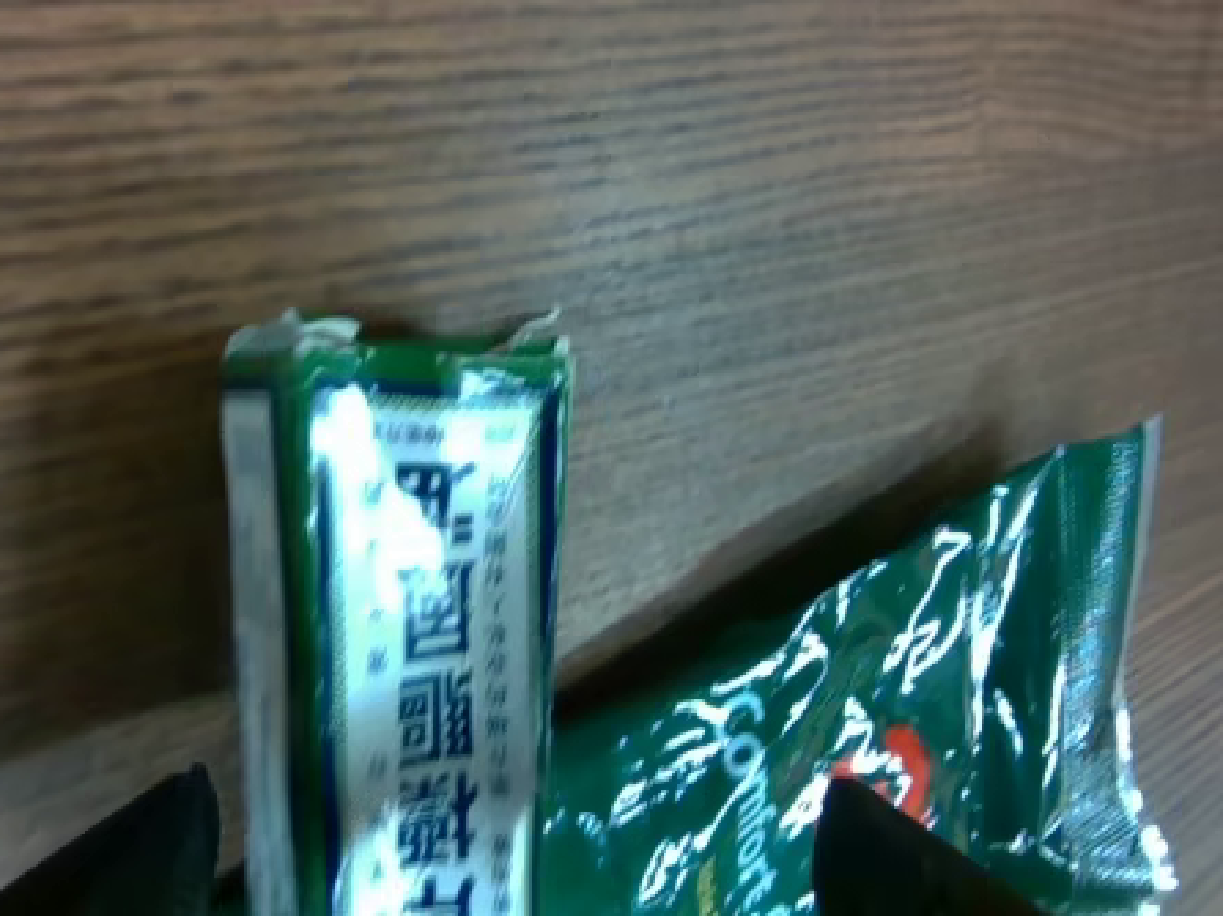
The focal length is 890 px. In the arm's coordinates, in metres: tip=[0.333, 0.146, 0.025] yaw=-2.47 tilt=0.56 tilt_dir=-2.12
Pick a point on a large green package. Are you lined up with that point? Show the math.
Large green package: pixel (928, 687)
Going straight down, the gripper lands at: (502, 805)
Gap right in the picture: about 0.104 m
Gap up in the picture: about -0.020 m, ignoring height (the point only appears above the landing spot because of the viewpoint)
Picture right, in the arm's axes = (cos(yaw), sin(yaw)) = (cos(-2.47), sin(-2.47)) = (-0.783, -0.622)
Picture up, in the arm's axes = (-sin(yaw), cos(yaw)) = (0.622, -0.783)
Move = gap right * picture right + gap up * picture up = 0.104 * (-0.783, -0.622) + (-0.020) * (0.622, -0.783) = (-0.094, -0.049) m
New position = tip + move = (0.333, 0.146) + (-0.094, -0.049) = (0.239, 0.097) m
Distance to move = sqrt((-0.094)^2 + (-0.049)^2) = 0.106 m
Lined up (within 0.02 m)? 0.106 >= 0.02, so no
